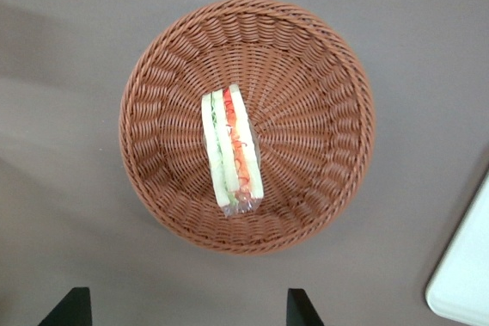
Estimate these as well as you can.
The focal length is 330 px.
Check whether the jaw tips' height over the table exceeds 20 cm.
yes

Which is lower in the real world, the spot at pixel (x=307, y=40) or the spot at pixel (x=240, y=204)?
the spot at pixel (x=307, y=40)

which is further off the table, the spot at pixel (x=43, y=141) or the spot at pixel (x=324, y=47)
the spot at pixel (x=324, y=47)

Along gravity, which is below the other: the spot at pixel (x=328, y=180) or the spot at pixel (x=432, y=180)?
the spot at pixel (x=432, y=180)

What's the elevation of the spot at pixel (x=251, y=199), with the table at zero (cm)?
approx. 12.6 cm

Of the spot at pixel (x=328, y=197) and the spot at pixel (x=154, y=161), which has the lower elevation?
the spot at pixel (x=154, y=161)

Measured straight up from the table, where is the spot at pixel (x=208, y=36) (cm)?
approx. 2.7 cm

